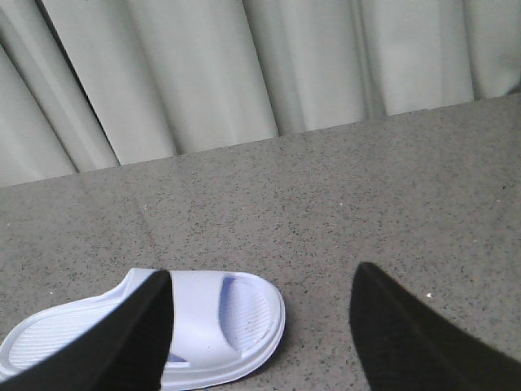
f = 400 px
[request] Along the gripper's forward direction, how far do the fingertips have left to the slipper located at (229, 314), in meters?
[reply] 0.169
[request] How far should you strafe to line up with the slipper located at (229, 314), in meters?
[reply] left by 0.026
